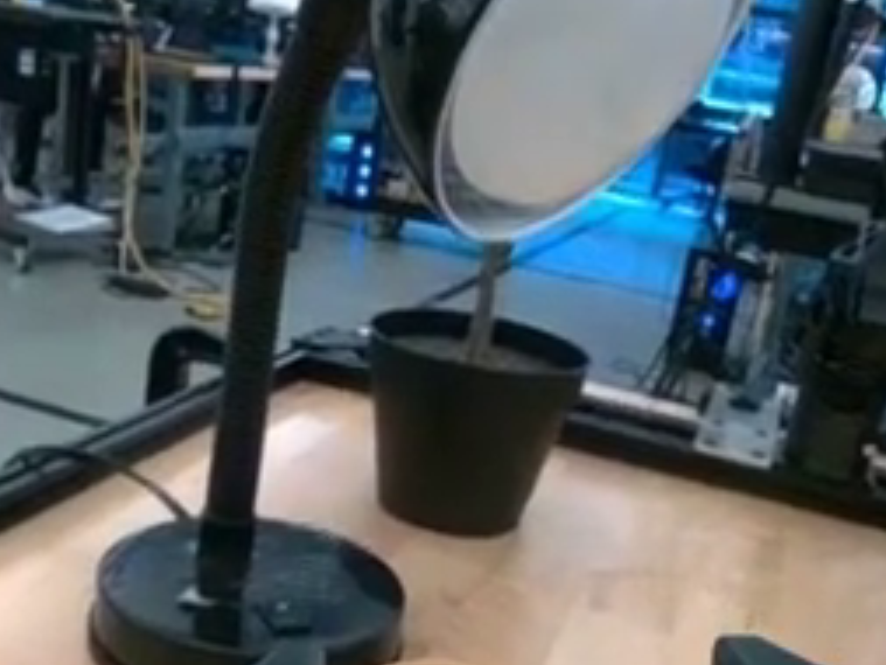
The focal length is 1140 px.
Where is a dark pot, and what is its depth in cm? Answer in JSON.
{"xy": [464, 414], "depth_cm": 56.6}
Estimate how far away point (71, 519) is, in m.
0.545
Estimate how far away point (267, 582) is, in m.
0.459
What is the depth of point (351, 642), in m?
0.426
